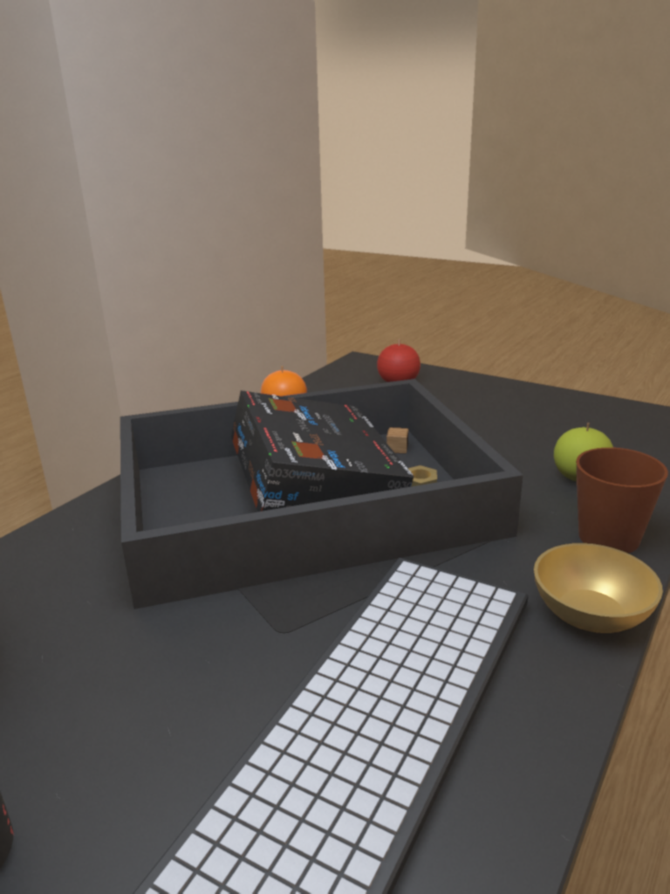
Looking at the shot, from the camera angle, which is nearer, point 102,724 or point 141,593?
point 102,724

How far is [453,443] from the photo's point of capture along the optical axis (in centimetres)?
84.8

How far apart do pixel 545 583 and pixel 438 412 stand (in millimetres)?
295

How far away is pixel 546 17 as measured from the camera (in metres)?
4.36

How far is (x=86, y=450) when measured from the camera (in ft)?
5.65

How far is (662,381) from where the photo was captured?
2926mm

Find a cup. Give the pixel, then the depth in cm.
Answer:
(615,503), 68.2 cm

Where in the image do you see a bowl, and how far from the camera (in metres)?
(597, 587), 0.659 metres

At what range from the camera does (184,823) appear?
458 mm

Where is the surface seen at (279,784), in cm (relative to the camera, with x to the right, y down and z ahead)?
(-3.7, 22.3, 46.2)

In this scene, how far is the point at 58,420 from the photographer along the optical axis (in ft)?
5.71

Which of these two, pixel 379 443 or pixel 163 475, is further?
pixel 163 475

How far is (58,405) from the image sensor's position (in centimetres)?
171.3

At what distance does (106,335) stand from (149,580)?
98.9cm

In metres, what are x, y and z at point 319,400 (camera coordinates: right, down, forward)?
(-0.021, -0.063, 0.938)

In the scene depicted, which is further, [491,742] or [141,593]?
[141,593]

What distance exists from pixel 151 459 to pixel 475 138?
518.3 centimetres

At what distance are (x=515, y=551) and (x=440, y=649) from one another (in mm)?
193

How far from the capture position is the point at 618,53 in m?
3.88
